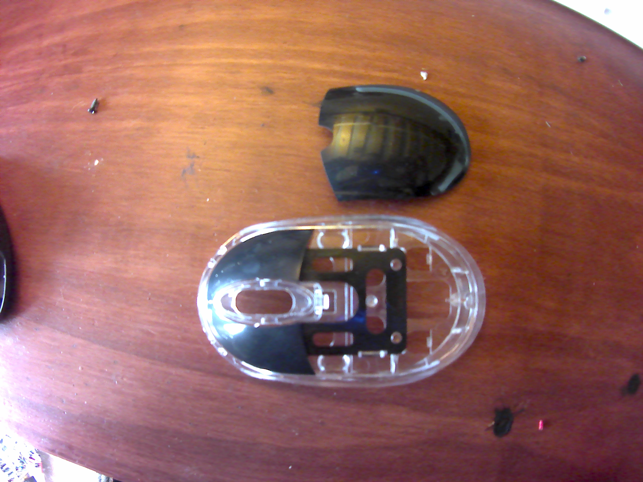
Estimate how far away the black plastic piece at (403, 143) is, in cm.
14.4
